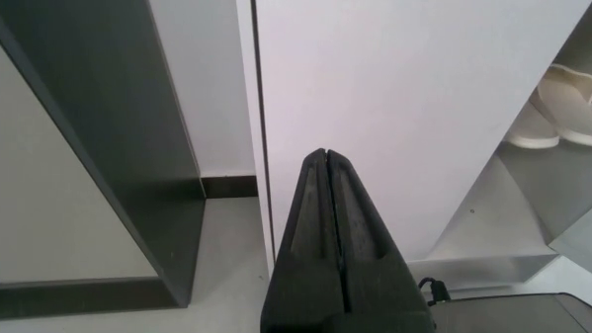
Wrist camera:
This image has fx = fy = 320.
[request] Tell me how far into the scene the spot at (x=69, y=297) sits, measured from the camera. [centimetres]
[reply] The spot at (x=69, y=297) sits about 61.7 cm away.
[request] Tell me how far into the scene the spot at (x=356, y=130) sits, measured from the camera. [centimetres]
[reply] The spot at (x=356, y=130) sits about 34.9 cm away.
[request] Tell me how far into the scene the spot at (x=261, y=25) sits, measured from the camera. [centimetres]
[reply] The spot at (x=261, y=25) sits about 25.7 cm away.
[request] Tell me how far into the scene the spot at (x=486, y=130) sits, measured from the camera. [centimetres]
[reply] The spot at (x=486, y=130) sits about 36.5 cm away.
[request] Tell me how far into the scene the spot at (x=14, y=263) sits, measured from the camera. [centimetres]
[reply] The spot at (x=14, y=263) sits about 50.5 cm away.
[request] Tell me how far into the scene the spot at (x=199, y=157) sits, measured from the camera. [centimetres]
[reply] The spot at (x=199, y=157) sits about 79.0 cm away.
